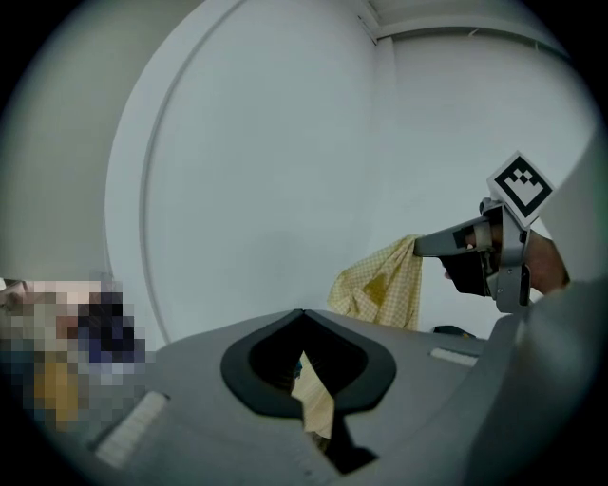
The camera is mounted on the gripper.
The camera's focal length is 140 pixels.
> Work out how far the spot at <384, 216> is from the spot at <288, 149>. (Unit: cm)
Approximately 59.6cm
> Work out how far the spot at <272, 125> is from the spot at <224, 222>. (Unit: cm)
Approximately 34.3cm
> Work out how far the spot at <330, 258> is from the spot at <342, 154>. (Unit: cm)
Approximately 55.1cm
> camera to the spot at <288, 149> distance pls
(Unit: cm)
Approximately 44.6cm
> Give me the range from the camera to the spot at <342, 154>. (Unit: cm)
Approximately 61.6cm
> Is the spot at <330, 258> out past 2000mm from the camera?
No
